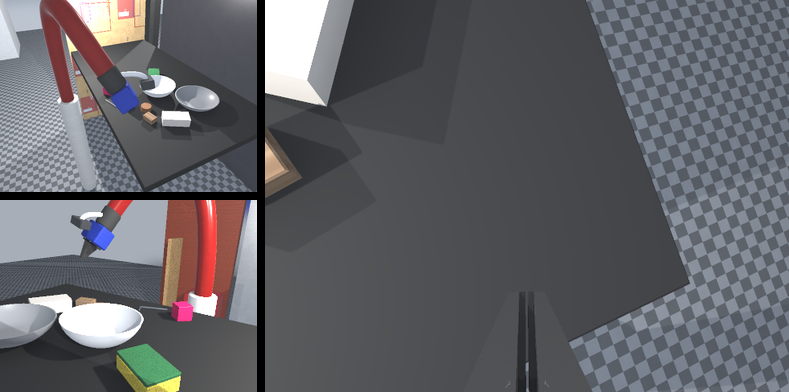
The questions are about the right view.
For this image, is the surface at (452, 128) less than 500 mm away from the camera?
Options: Yes | No
Answer: Yes
For this image, is the surface at (409, 331) less than 300 mm away from the camera?
Options: No | Yes
Answer: Yes
For this image, is the surface at (379, 118) less than 300 mm away from the camera?
Options: No | Yes
Answer: Yes
